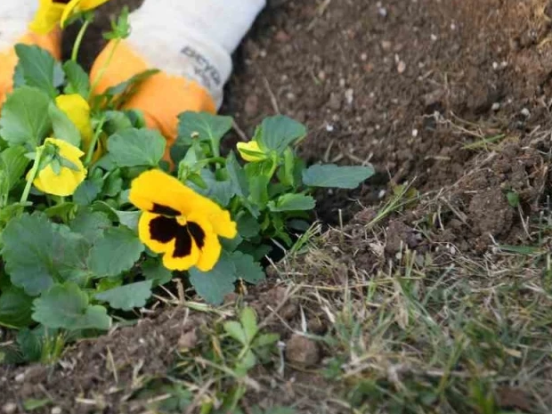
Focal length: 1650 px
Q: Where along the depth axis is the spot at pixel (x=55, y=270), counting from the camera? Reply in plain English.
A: About 39.2 inches.
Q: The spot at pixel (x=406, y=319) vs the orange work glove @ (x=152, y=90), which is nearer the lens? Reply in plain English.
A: Looks like the spot at pixel (x=406, y=319).
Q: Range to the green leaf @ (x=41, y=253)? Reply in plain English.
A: That's 39.0 inches.
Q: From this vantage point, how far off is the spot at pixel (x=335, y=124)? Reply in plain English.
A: Approximately 45.2 inches.
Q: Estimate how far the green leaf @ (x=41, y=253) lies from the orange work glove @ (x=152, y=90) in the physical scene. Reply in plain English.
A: Just about 7.1 inches.
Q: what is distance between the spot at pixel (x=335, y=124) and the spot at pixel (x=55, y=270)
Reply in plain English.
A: They're about 10.2 inches apart.
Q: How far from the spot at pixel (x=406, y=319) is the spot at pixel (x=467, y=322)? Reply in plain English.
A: About 1.4 inches, straight-line.
